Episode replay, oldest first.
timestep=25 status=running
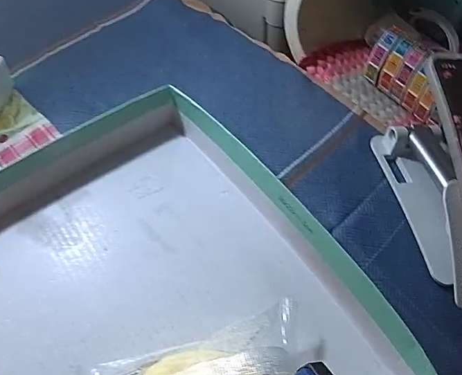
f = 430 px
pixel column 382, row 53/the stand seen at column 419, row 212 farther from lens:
pixel column 382, row 53
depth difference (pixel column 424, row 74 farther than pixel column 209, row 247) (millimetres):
66
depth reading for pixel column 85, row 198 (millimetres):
242
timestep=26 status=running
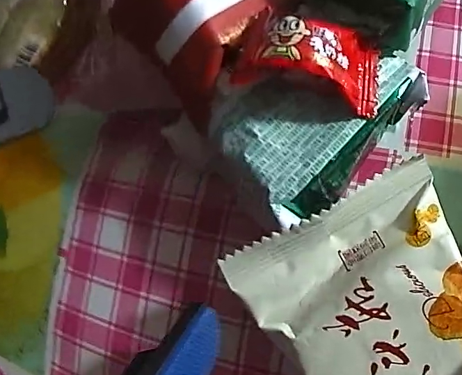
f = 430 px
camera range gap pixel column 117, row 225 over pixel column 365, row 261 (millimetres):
59
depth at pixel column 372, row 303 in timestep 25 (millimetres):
194
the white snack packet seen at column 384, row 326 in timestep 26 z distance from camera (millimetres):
98
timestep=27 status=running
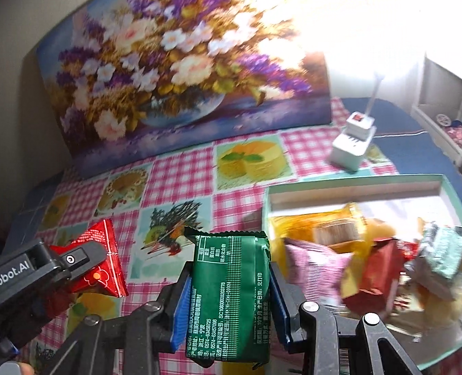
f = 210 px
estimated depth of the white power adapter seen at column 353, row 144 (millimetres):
271
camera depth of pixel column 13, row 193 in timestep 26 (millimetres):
187
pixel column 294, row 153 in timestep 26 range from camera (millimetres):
119
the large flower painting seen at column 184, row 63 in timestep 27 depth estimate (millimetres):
318
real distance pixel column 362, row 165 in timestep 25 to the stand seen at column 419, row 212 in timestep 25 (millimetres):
49
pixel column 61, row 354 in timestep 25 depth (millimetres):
184
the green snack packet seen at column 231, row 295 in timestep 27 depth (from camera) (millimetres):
88
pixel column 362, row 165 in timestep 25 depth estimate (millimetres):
276
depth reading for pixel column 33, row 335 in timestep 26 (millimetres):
165
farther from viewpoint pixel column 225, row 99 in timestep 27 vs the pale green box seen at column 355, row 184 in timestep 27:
pixel column 225, row 99 in timestep 27
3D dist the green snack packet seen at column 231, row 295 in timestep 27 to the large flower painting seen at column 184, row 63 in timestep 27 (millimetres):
365
